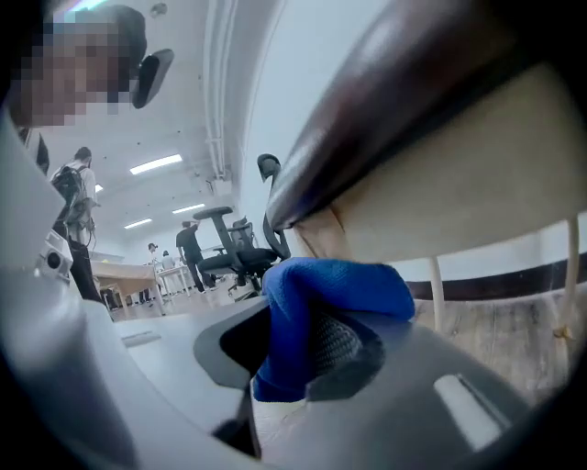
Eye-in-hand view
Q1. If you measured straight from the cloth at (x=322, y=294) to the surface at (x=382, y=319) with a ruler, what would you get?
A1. 3.9 centimeters

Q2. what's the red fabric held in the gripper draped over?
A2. the fabric is blue, not red

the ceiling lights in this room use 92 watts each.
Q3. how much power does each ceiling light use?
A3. 92 watts each

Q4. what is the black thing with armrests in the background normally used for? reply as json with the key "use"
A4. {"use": "sitting on"}

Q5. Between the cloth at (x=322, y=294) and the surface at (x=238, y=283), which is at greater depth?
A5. the surface at (x=238, y=283)

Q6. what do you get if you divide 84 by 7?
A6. 84 divided by 7 is 12.

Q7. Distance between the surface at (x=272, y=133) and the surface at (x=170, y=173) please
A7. 394.5 centimeters

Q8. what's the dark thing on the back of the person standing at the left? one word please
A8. backpack

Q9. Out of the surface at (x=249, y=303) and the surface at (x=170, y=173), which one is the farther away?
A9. the surface at (x=170, y=173)

